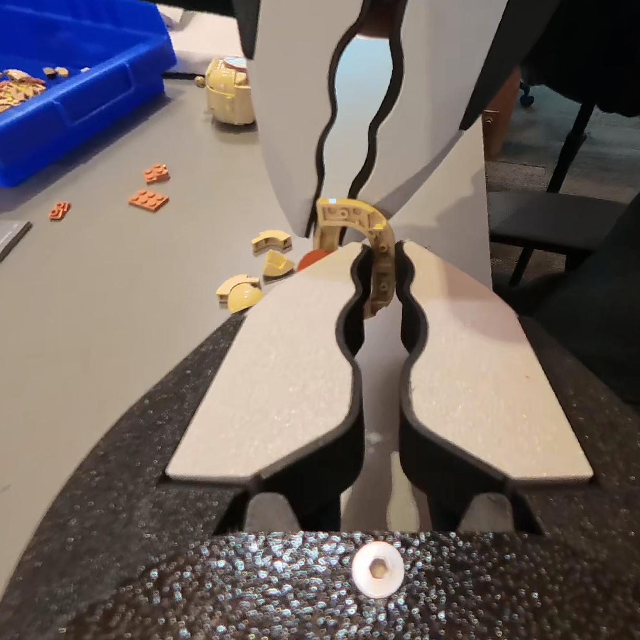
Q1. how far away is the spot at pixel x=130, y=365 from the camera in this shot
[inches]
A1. 9.9 inches.

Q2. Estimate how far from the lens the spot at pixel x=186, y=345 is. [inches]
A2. 10.1 inches.

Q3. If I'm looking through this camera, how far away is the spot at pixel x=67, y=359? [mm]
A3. 256 millimeters.

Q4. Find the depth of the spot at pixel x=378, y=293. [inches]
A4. 5.8 inches.

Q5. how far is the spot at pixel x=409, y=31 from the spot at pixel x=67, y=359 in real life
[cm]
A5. 23.9 centimeters.

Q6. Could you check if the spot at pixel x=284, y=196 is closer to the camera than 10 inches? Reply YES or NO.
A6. YES.

